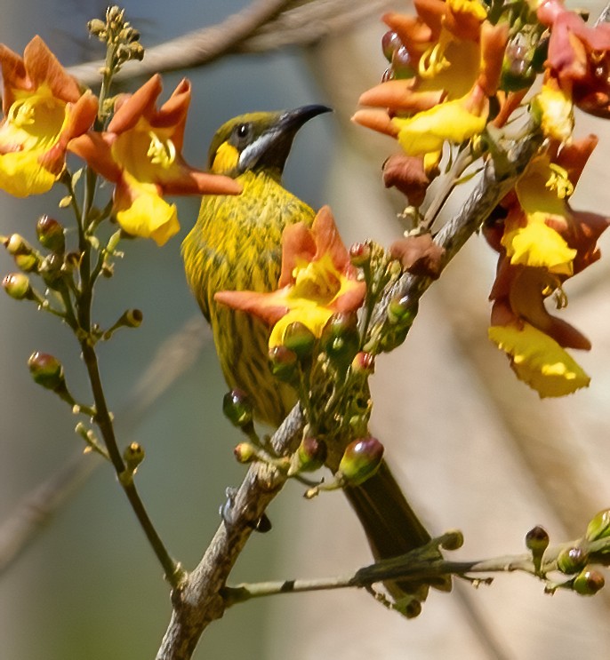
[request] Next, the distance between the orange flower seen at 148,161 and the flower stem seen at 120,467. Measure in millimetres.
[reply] 107
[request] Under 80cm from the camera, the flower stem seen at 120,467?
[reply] yes
